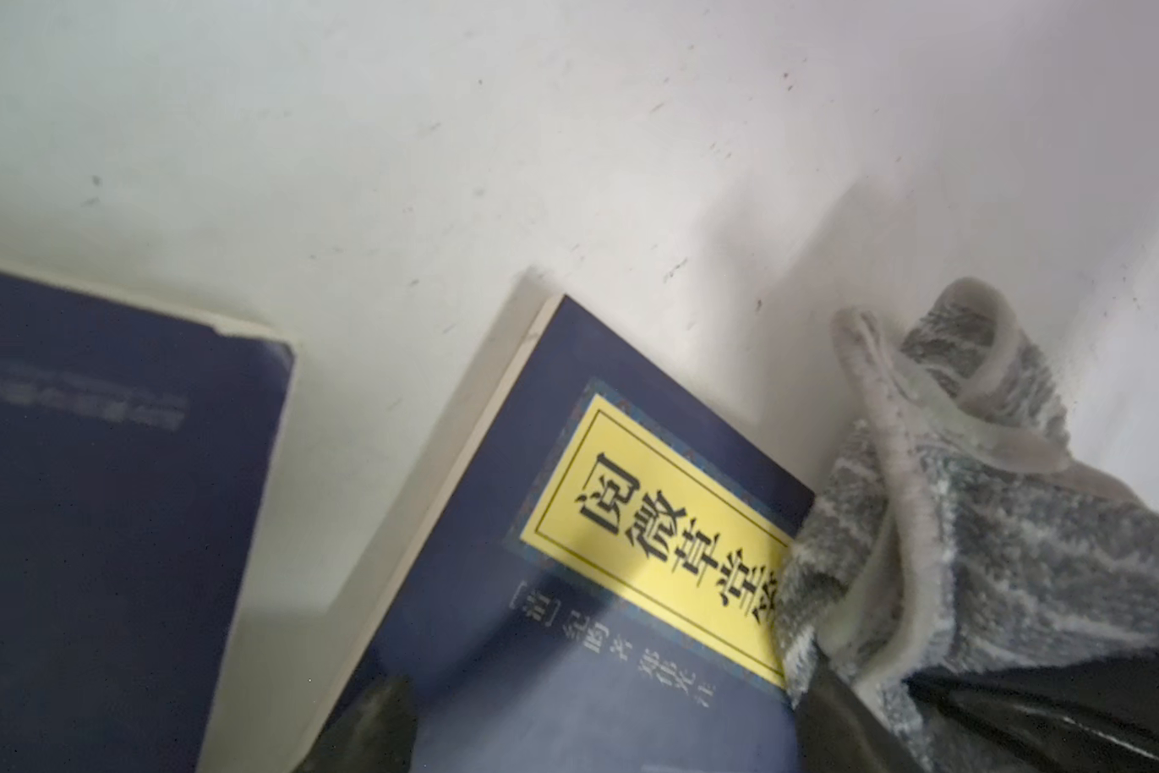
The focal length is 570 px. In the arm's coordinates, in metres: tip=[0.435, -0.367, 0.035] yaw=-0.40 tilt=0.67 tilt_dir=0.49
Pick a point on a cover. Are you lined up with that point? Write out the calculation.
Cover: at (492, 599)
Where the gripper would land if lowered straight down: (557, 641)
Error right in the image ≈ -0.014 m
Error up in the image ≈ 0.010 m
Image right, in the arm's axes = (cos(yaw), sin(yaw)) = (cos(-0.40), sin(-0.40)) = (0.921, -0.389)
Image up, in the arm's axes = (-sin(yaw), cos(yaw)) = (0.389, 0.921)
Move = error right * image right + error up * image up = -0.014 * (0.921, -0.389) + 0.010 * (0.389, 0.921) = (-0.009, 0.015) m
New position = tip + move = (0.435, -0.367) + (-0.009, 0.015) = (0.426, -0.352) m
Length of the move = sqrt((-0.009)^2 + 0.015^2) = 0.017 m
Lined up (within 0.02 m)? 0.017 < 0.02, so yes
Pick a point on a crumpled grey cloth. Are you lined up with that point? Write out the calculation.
Crumpled grey cloth: at (994, 537)
Where the gripper would land if lowered straight down: (557, 641)
Error right in the image ≈ 0.091 m
Error up in the image ≈ 0.018 m
Image right, in the arm's axes = (cos(yaw), sin(yaw)) = (cos(-0.40), sin(-0.40)) = (0.921, -0.389)
Image up, in the arm's axes = (-sin(yaw), cos(yaw)) = (0.389, 0.921)
Move = error right * image right + error up * image up = 0.091 * (0.921, -0.389) + 0.018 * (0.389, 0.921) = (0.091, -0.019) m
New position = tip + move = (0.435, -0.367) + (0.091, -0.019) = (0.526, -0.386) m
Length of the move = sqrt(0.091^2 + (-0.019)^2) = 0.093 m
Lined up (within 0.02 m)? 0.093 >= 0.02, so no
